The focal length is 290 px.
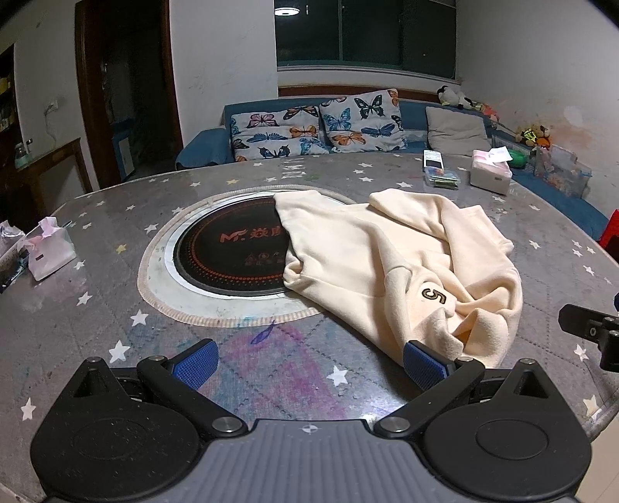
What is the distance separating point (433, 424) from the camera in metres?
0.056

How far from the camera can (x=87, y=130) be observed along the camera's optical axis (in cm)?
165.1

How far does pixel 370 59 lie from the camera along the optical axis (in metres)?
2.382

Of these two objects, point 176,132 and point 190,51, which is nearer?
point 190,51

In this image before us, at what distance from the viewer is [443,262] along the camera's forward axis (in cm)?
27.6

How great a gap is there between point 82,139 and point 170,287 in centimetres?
257.3

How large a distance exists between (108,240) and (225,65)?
199.5cm

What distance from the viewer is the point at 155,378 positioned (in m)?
0.076

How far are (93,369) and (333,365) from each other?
166 mm

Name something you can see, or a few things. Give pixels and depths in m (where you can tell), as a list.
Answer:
- cream sweatshirt [391, 263]: 0.219 m
- round grey star-patterned table [116, 310]: 0.251 m
- pink tissue pack [50, 248]
- black induction hob [228, 255]: 0.329 m

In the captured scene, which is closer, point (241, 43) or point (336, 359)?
point (336, 359)

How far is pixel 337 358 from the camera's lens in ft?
0.692

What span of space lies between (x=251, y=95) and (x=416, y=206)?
2.022m

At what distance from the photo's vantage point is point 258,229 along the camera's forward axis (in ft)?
1.235

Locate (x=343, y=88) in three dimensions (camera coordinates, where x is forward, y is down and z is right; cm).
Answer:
(214.5, -160.5, 28.5)

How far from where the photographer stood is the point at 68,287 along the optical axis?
279 mm

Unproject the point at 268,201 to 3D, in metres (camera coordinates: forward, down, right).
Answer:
(0.447, -0.111, -0.068)

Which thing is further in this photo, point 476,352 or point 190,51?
point 190,51
